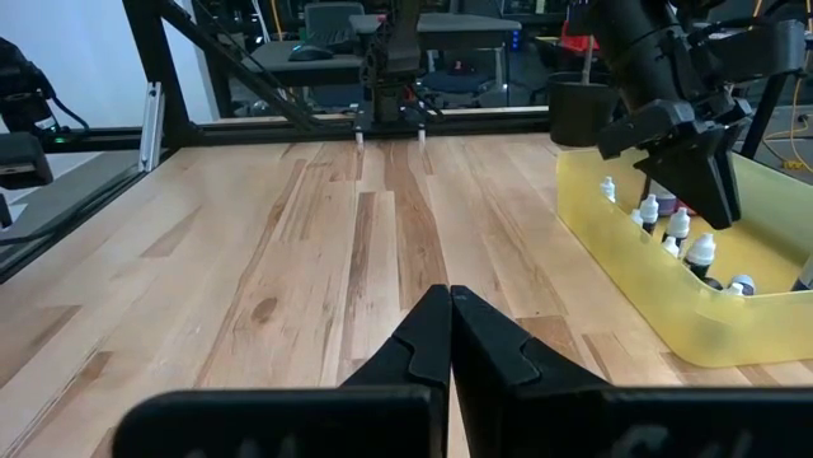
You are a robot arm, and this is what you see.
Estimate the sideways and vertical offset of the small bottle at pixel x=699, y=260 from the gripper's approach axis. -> 223 mm to the right and 83 mm down
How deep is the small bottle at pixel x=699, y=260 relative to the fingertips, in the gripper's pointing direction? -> 207 mm
